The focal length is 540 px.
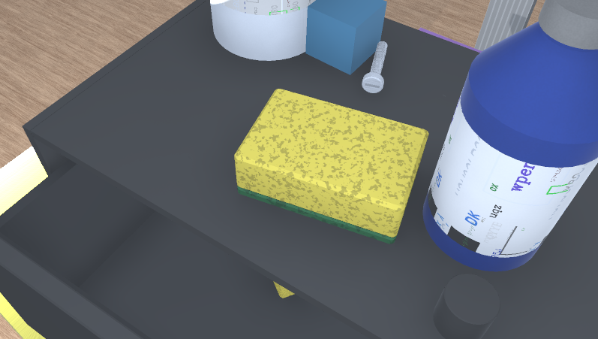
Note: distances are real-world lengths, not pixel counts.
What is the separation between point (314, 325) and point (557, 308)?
20.5cm

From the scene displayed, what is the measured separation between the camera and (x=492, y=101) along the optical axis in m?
0.228

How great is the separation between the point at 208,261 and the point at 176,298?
0.042m

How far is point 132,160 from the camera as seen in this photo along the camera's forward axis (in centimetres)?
34.2

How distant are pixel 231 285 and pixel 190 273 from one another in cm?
3.8

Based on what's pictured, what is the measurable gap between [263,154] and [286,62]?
0.423 ft

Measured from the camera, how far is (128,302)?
1.467 feet

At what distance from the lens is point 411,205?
1.066ft

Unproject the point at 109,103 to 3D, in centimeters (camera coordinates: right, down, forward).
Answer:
(-13.2, -4.6, 37.5)

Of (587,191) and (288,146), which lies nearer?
(288,146)

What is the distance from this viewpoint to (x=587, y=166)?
23.5 cm

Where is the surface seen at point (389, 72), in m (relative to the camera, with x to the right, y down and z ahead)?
(0.067, -0.072, 0.404)

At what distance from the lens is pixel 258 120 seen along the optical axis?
1.046 ft

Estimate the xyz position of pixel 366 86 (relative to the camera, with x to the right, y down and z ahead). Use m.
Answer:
(0.048, -0.059, 0.384)

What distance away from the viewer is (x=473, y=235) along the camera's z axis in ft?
0.917

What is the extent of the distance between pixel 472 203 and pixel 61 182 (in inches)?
11.00

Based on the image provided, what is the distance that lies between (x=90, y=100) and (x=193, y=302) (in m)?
0.184

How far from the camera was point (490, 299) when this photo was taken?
25.9 cm

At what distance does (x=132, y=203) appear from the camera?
1.540ft
